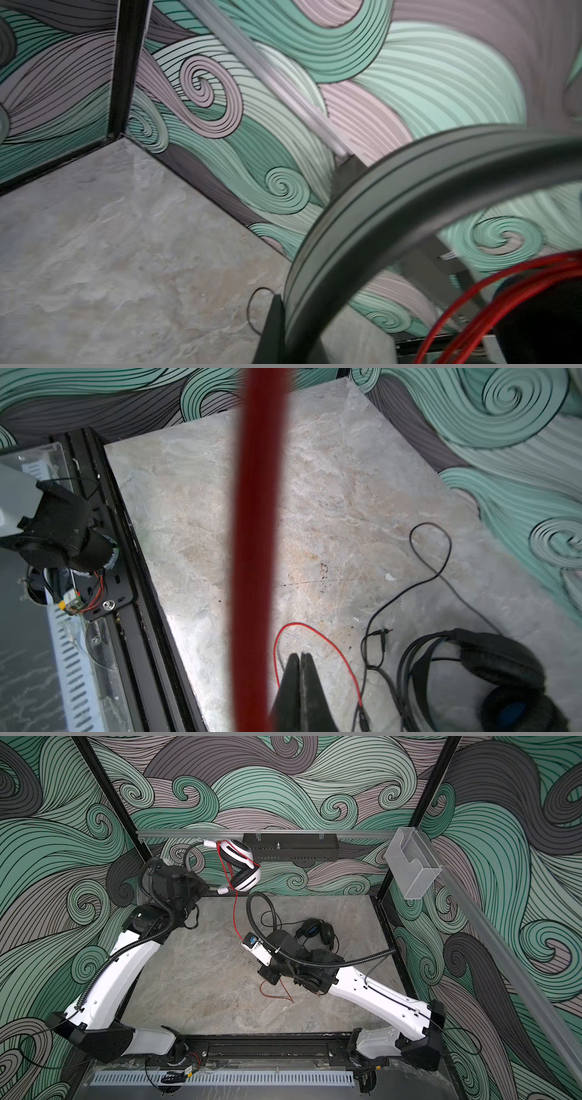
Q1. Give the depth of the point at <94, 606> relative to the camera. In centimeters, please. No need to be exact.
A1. Its depth is about 33 cm.

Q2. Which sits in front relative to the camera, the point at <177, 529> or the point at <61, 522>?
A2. The point at <61, 522> is the nearer one.

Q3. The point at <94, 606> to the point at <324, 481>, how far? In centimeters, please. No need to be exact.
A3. ~49 cm

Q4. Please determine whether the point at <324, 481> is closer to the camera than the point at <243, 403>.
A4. Yes

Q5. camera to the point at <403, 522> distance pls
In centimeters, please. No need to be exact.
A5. Roughly 49 cm.

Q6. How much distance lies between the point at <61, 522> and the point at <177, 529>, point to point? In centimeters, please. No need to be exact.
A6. ~17 cm

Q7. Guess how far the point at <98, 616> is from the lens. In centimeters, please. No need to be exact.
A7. Maybe 33 cm.

